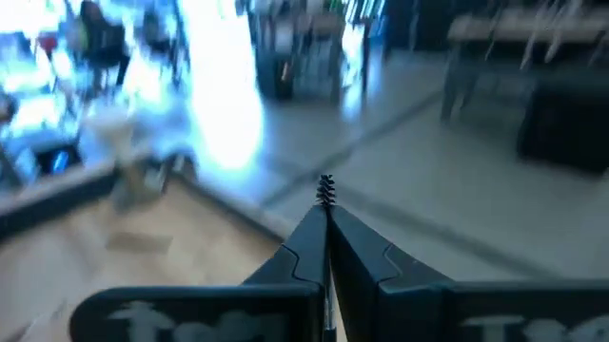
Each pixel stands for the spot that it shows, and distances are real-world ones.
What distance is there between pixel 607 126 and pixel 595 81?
30.1 cm

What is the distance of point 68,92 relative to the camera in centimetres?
323.9

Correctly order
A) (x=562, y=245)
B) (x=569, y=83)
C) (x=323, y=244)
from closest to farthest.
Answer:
(x=323, y=244) < (x=562, y=245) < (x=569, y=83)

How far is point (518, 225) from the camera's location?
5.415 feet

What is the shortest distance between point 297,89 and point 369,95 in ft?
2.843

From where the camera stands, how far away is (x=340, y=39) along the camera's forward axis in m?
3.207

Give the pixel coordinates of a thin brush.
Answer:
(325,191)

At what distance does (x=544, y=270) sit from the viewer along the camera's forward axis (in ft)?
4.564

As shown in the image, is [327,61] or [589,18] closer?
[589,18]

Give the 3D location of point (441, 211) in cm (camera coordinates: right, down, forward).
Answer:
(80.5, 25.3, 179.7)

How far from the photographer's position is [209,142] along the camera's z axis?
2.829 meters

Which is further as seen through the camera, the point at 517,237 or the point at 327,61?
the point at 327,61

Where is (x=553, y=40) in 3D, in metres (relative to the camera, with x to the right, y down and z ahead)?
(1.719, -0.876, 2.100)

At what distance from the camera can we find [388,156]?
94.11 inches

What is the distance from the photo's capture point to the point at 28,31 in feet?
10.324

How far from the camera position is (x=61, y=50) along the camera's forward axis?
3.253 m

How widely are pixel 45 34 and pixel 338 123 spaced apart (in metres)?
3.137

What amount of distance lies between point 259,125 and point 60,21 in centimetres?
239.0
